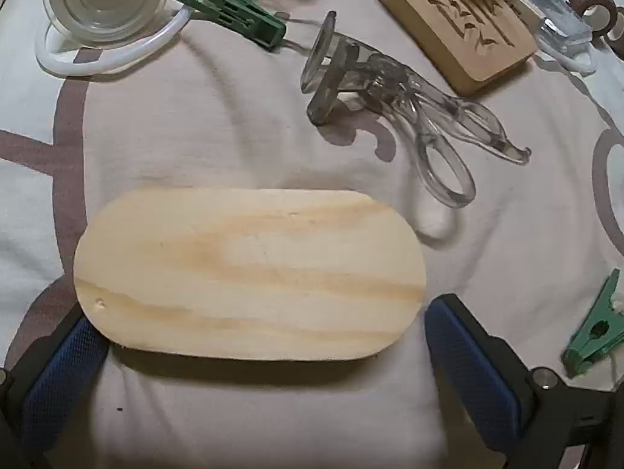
Is an oval board visible? yep
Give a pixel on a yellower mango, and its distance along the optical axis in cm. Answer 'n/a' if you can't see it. n/a
